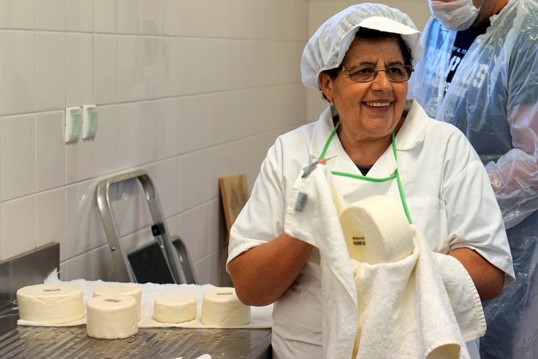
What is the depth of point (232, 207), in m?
3.617
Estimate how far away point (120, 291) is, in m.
2.061
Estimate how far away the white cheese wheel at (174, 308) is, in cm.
199.0
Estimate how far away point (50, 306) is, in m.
1.971
